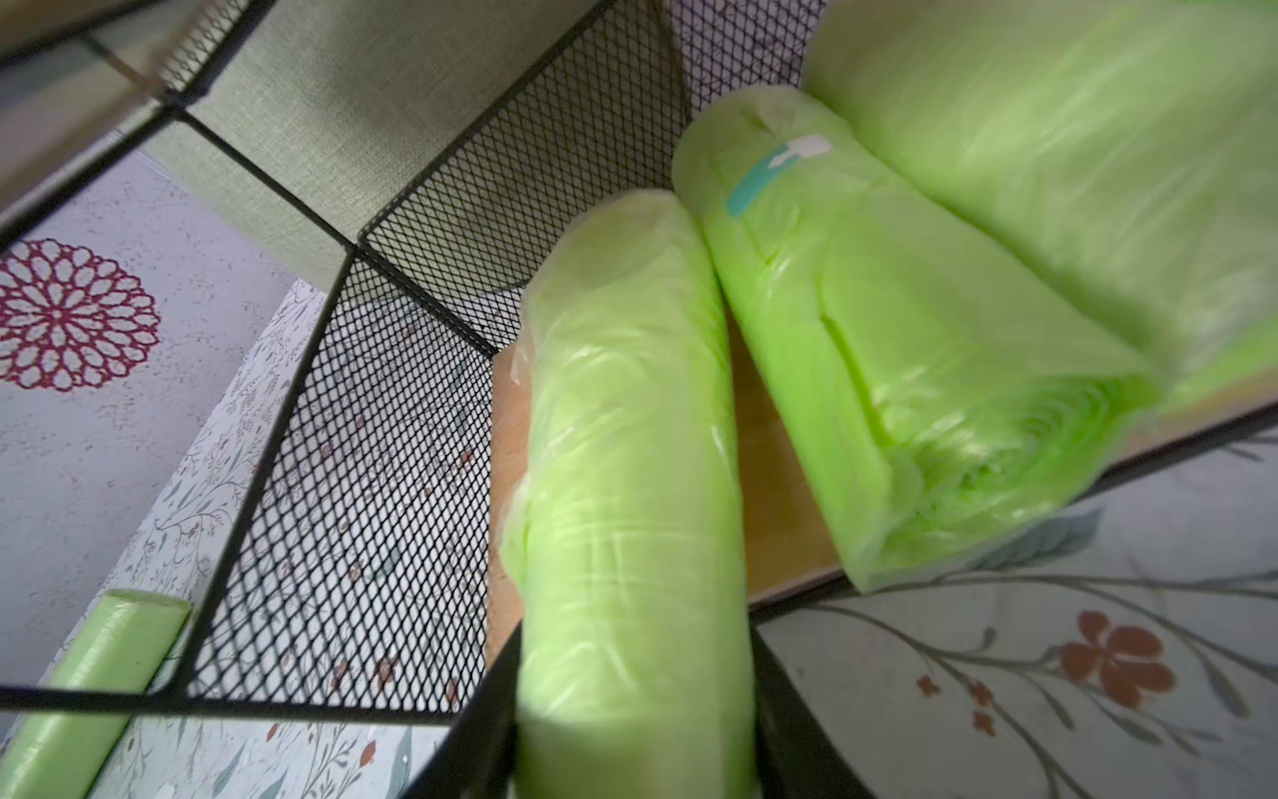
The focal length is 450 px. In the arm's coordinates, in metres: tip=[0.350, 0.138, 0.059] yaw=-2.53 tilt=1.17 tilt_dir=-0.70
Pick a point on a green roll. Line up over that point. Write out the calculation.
Green roll: pixel (135, 642)
Spot straight below the gripper: (636, 645)
Gap right in the image ≈ -0.419 m
Gap up in the image ≈ 0.035 m
Image right, in the arm's axes = (cos(yaw), sin(yaw)) = (cos(-2.53), sin(-2.53)) = (-0.819, -0.574)
Image up, in the arm's axes = (-sin(yaw), cos(yaw)) = (0.574, -0.819)
Move = gap right · image right + gap up · image up = -0.419 · (-0.819, -0.574) + 0.035 · (0.574, -0.819) = (0.363, 0.212) m
Goal = tip + move = (0.350, 0.138) + (0.363, 0.212) = (0.713, 0.350) m
Length of the move = √(0.363² + 0.212²) = 0.420 m
Lined up before moving (within 0.02 m)? 0.420 ≥ 0.02, so no
